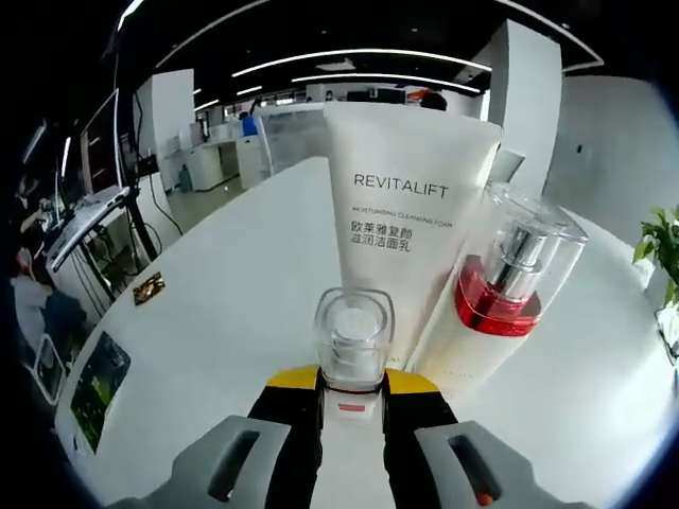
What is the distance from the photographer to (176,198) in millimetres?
2642

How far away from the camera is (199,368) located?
0.16m

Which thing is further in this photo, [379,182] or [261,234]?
[261,234]

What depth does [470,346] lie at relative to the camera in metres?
0.08

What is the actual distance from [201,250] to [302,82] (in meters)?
5.51

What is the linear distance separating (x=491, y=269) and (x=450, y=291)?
21 millimetres

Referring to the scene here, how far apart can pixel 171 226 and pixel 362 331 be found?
6.628 ft

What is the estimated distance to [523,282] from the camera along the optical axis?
64 millimetres

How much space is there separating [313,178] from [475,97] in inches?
227.91

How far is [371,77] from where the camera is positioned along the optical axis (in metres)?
3.60

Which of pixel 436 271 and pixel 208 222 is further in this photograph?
pixel 208 222

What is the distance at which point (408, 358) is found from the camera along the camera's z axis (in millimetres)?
121

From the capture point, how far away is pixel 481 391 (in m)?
0.16

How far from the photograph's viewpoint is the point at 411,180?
6.7 centimetres

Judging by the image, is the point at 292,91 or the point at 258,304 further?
the point at 292,91

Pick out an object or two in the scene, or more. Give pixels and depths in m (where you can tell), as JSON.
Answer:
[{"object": "small clear-capped bottle", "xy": [354, 345]}, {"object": "pump bottle", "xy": [501, 297], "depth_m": 0.070}, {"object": "white counter", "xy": [212, 318], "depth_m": 0.212}, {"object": "white REVITALIFT cleanser tube", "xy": [405, 212], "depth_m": 0.073}]

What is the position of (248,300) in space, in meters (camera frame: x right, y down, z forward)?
(-0.121, 0.040, 0.237)

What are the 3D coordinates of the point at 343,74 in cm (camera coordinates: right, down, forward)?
(-23.4, -423.9, 361.1)
